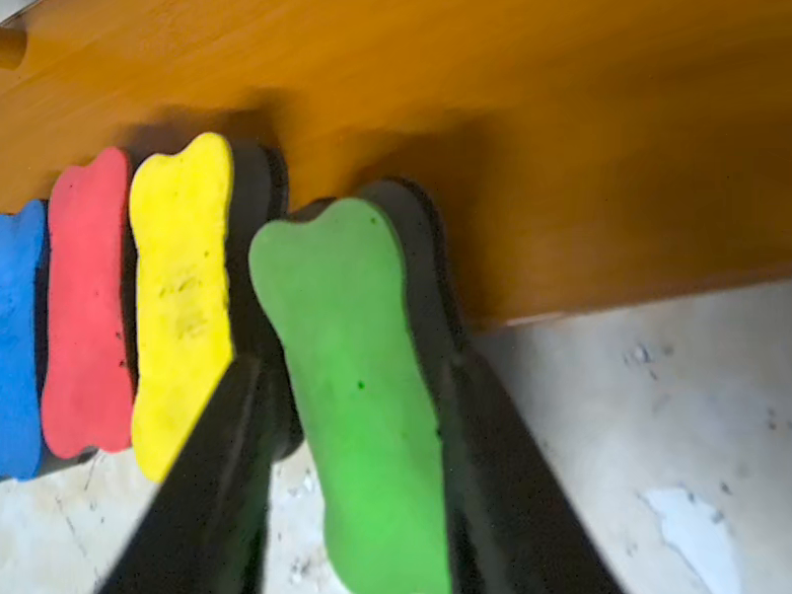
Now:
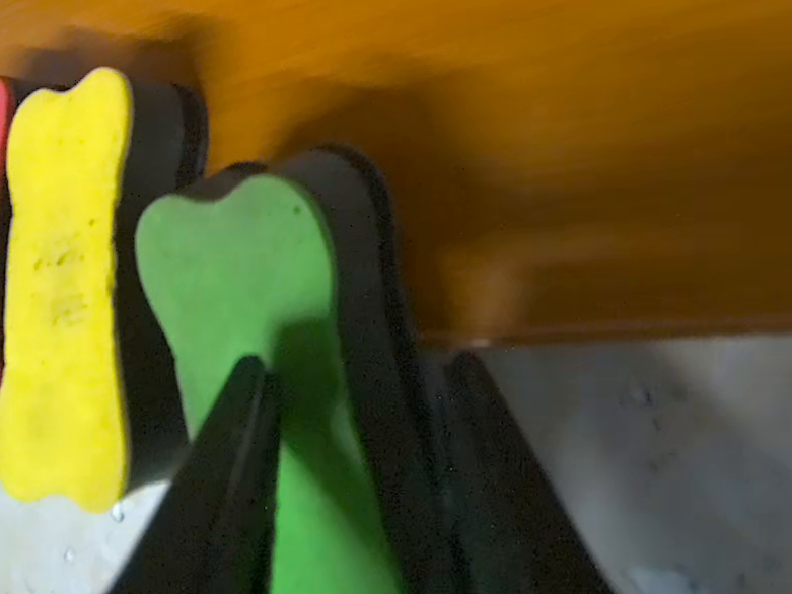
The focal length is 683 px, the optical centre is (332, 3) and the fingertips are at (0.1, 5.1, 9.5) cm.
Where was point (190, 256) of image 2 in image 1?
[292, 266]
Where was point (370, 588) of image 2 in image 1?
[425, 504]
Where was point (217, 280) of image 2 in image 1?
[314, 282]
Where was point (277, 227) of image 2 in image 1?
[358, 236]
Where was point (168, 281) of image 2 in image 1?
[277, 287]
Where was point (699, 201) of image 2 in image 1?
[666, 196]
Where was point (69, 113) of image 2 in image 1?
[181, 170]
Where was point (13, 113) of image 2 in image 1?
[132, 175]
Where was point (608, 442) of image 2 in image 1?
[619, 394]
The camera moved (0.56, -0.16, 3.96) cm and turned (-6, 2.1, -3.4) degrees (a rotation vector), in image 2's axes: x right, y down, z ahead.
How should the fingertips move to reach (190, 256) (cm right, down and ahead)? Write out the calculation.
Match in image 1: (292, 266)
Lens distortion: small, but non-square pixels can throw off triangulation
Depth by eye ≈ 10.4 cm
Right of the camera ≈ -2.2 cm
Down from the camera ≈ 3.6 cm
From the fingertips = (right, down, depth) - fingertips = (-2.2, 3.6, 10.4) - (0.1, 5.1, 9.5) = (-2.3, -1.5, 0.9) cm
Between the fingers? maybe
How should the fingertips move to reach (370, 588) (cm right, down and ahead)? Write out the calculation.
Match in image 1: (425, 504)
Lens distortion: small
With the camera's turn undone = (425, 504) rotated by (6, -2.1, 3.4) degrees = (369, 404)
Disparity in y = 404 - 588 = -184 px
Pixels from centre = 404 - 3 = 401 px
Depth = (focal length * move down - pixels from centre * move ahead) / disparity = (683 * (-0.16) - 401 * 3.96) / (-184) = (-109.28 - 1587.96) / (-184) = -1697.24 / (-184) = 9.2 cm
Right of the camera ≈ 0.5 cm
Down from the camera ≈ 7.4 cm
From the fingertips = (right, down, depth) - fingertips = (0.5, 7.4, 9.2) - (0.1, 5.1, 9.5) = (0.4, 2.3, -0.3) cm
Between the fingers? no
